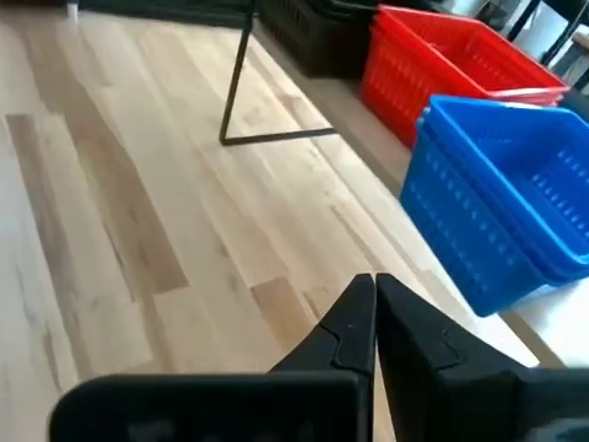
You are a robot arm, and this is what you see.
the spot at pixel column 156, row 359 camera depth - 28.9 cm
the spot at pixel column 367, row 66 z distance from camera - 32.2 cm
the spot at pixel column 280, row 22 or the spot at pixel column 345, row 198 in front - the spot at pixel column 280, row 22
nearest to cam (the spot at pixel column 165, row 120|the spot at pixel column 221, row 284) - the spot at pixel column 221, row 284
the spot at pixel column 87, row 352 observed depth - 27.9 cm
range the spot at pixel column 221, row 284 to the spot at pixel column 280, row 22 - 22.5 cm
